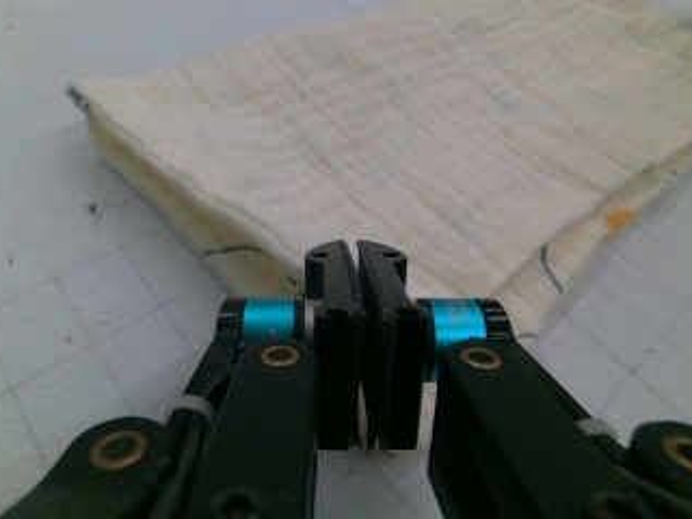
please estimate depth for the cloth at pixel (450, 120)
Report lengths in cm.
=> 20.2 cm.
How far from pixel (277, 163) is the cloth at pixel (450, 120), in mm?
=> 81 mm.
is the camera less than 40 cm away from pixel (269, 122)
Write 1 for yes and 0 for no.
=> 1
